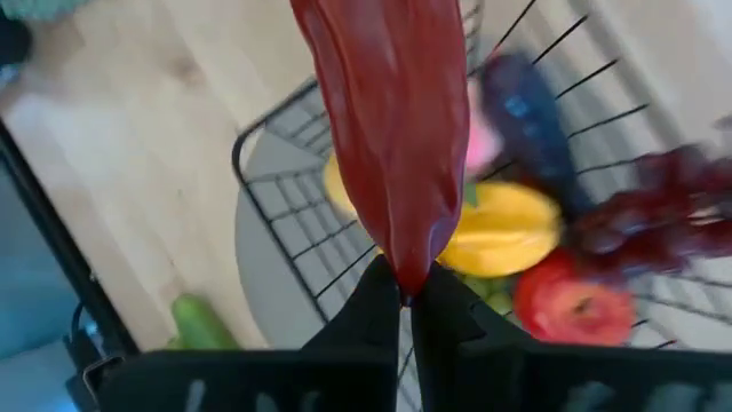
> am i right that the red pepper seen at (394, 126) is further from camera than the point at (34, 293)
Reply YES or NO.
NO.
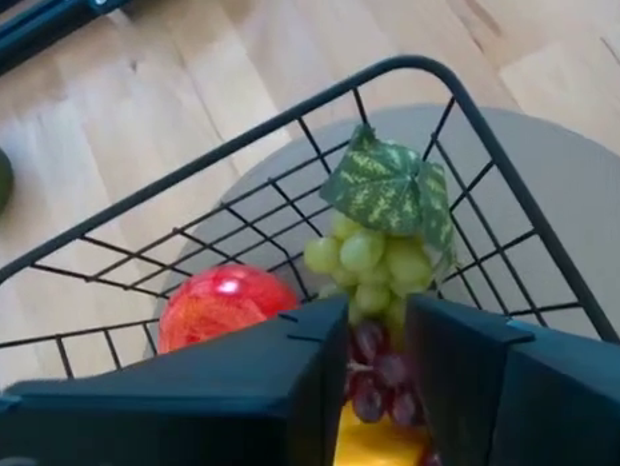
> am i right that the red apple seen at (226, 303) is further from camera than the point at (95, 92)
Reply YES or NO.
NO.
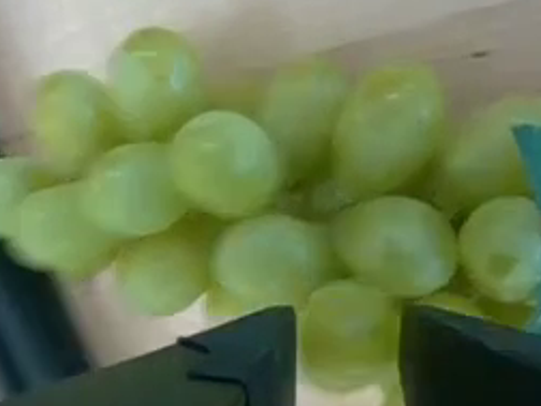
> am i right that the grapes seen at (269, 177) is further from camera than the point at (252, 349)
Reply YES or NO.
YES.
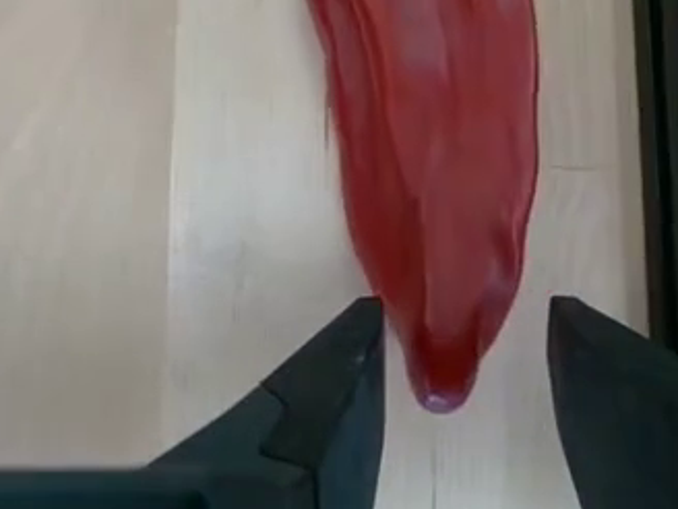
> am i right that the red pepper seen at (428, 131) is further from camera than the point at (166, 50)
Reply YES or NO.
NO.
